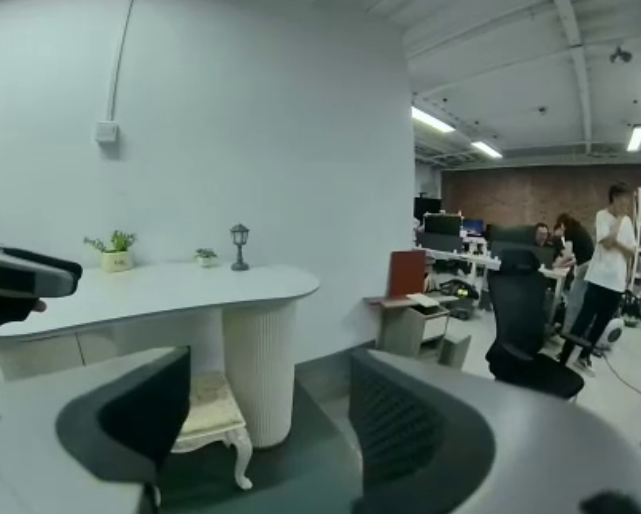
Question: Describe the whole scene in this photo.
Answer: A white table with rounded ends stands against a plain wall, holding two small potted plants and a dark lantern-shaped ornament, with an ornate cushioned stool beneath it. To the right is an office area with desks, monitors, a black office chair and a few people, one of them standing in a white shirt. The two dark jaws of a gripper are in the foreground.

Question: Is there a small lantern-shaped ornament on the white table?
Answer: Yes, there is.

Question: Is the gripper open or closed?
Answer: It is open.

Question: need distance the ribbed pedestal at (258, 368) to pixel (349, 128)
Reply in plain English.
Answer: The straight-line distance between the ribbed pedestal at (258, 368) and pixel (349, 128) is 142.9 cm.

